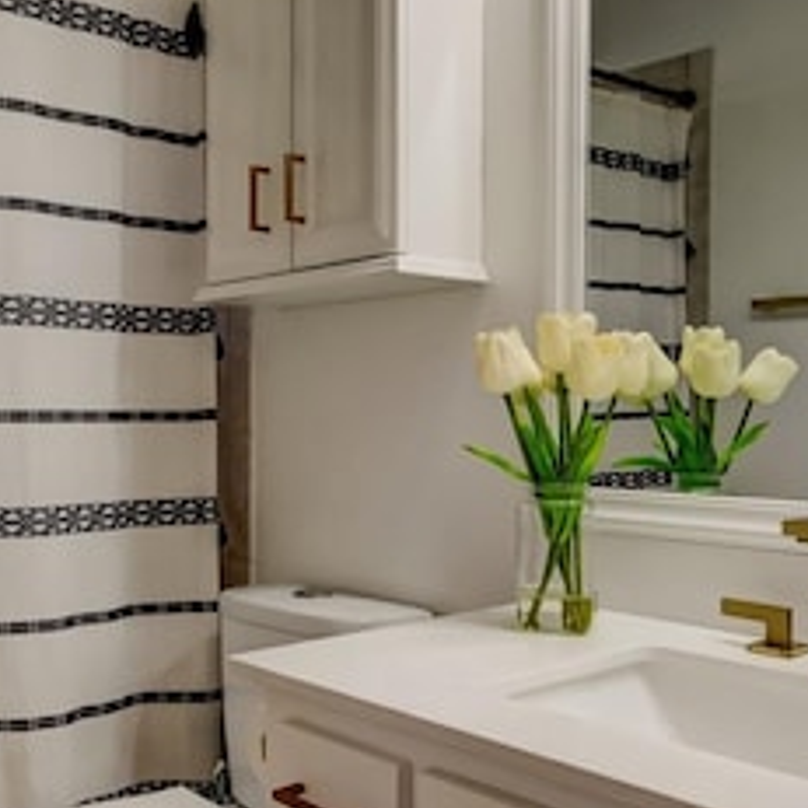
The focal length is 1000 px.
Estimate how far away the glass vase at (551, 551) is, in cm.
126.7
